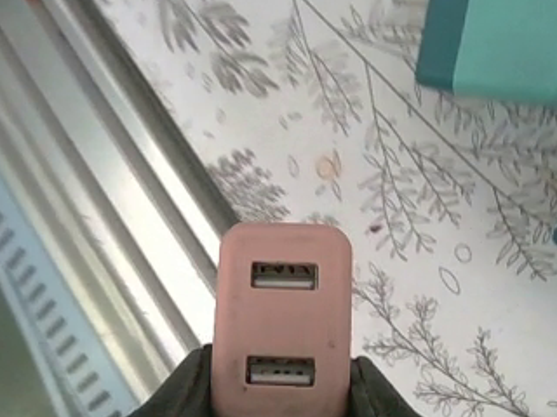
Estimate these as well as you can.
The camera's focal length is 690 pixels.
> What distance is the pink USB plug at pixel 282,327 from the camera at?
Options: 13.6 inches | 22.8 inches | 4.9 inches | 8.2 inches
4.9 inches
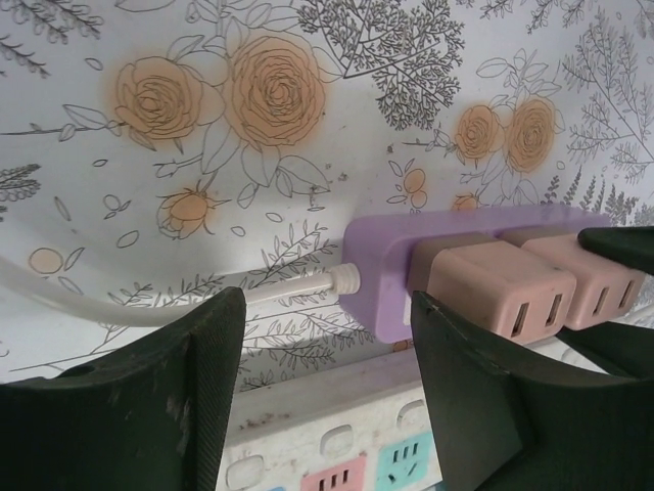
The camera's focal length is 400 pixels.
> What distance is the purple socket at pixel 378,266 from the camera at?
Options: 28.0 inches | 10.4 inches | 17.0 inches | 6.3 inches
6.3 inches
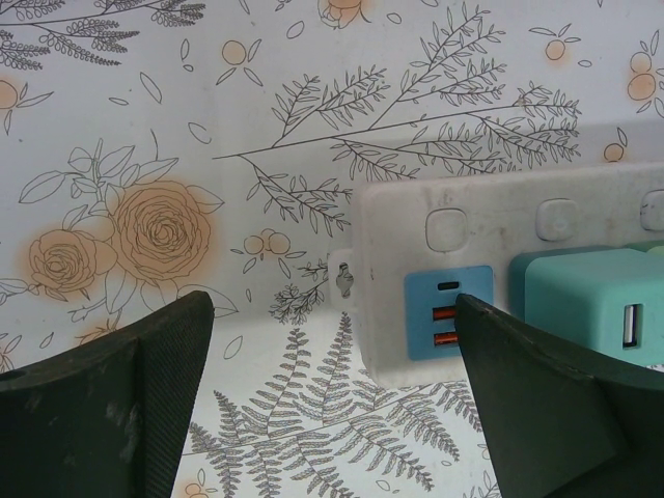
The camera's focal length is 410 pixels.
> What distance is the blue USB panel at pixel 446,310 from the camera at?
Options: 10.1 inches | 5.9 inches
5.9 inches
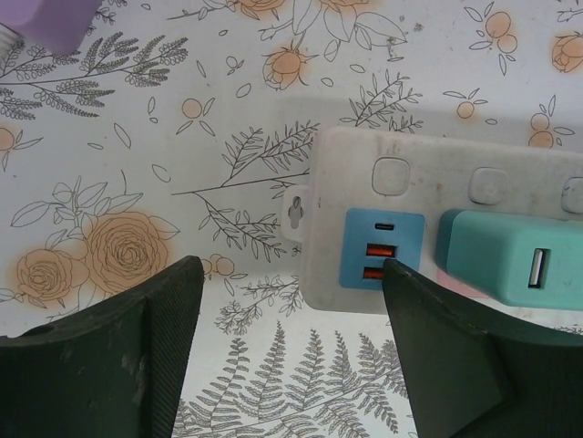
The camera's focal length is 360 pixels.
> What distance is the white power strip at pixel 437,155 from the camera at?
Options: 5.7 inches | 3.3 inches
5.7 inches
